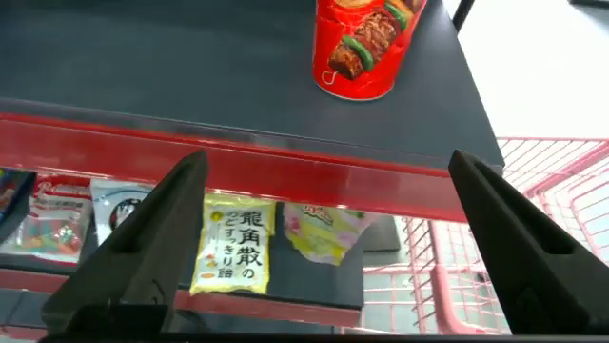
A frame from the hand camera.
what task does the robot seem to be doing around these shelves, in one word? stocking
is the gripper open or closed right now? the gripper is open.
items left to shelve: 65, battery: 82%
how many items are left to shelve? there are 65 items left to shelve.
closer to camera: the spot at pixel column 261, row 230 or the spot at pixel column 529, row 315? spot at pixel column 529, row 315
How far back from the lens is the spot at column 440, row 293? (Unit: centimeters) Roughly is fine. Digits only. 38
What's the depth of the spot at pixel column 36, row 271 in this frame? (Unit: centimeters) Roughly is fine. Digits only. 54
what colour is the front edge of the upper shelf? the front edge of the upper shelf is red.
